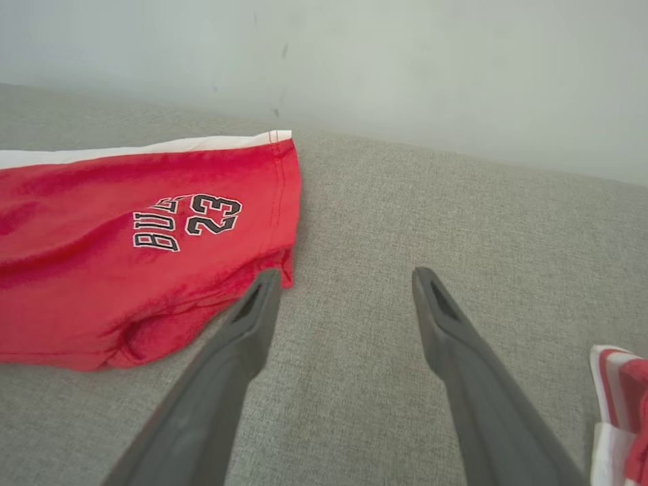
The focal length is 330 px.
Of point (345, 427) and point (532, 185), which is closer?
point (345, 427)

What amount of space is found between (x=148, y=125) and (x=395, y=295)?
0.26m

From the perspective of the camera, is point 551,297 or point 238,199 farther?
point 238,199

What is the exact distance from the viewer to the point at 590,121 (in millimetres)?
337

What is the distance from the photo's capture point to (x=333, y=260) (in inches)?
8.00

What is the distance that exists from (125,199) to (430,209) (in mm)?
201

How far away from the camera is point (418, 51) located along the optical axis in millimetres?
348

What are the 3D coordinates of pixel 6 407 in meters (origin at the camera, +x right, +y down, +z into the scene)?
(-0.154, 0.080, 0.168)

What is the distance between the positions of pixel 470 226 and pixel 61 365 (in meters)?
0.24

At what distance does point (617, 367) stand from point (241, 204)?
226mm

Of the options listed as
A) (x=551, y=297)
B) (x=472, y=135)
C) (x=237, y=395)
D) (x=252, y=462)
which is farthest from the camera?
(x=472, y=135)

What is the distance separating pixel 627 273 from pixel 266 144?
25.7cm

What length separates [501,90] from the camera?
34.7 cm

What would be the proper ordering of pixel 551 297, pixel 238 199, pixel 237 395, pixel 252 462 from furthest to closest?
pixel 238 199 > pixel 551 297 > pixel 252 462 > pixel 237 395

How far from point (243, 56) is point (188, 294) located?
0.36m

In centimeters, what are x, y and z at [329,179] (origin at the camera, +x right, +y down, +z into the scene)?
(0.4, -4.8, 25.0)

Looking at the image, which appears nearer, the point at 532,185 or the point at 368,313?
the point at 368,313

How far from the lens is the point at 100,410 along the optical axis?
164mm

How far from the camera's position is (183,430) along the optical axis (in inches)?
2.45

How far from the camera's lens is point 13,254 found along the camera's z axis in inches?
7.63

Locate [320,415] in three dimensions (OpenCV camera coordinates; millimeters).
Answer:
(-1, 80, 155)

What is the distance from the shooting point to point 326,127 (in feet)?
1.53

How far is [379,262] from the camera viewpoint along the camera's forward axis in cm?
20.0
